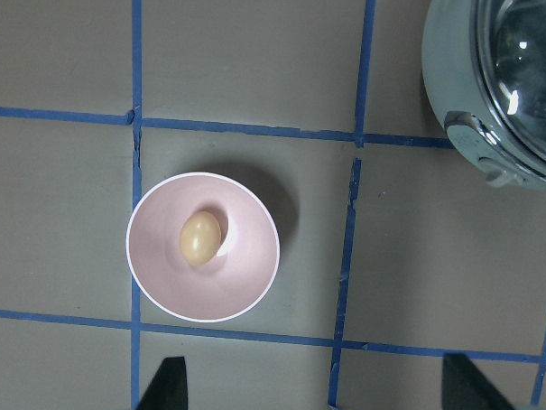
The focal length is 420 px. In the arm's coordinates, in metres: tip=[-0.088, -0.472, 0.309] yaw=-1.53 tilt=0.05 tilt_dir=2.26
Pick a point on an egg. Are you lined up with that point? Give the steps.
Egg: pixel (200, 237)
Going straight down, the gripper lands at: (301, 228)
Offset right in the image ≈ -0.104 m
Offset up in the image ≈ 0.000 m
Image right, in the arm's axes = (cos(yaw), sin(yaw)) = (cos(-1.53), sin(-1.53)) = (0.041, -0.999)
Image up, in the arm's axes = (-sin(yaw), cos(yaw)) = (0.999, 0.041)
Move = offset right × image right + offset up × image up = -0.104 × (0.041, -0.999) + 0.000 × (0.999, 0.041) = (-0.004, 0.104) m
Target = tip + move = (-0.088, -0.472) + (-0.004, 0.104) = (-0.092, -0.368) m
Length of the move = √((-0.004)² + 0.104²) = 0.104 m
Lined up (within 0.02 m)? 0.104 ≥ 0.02, so no
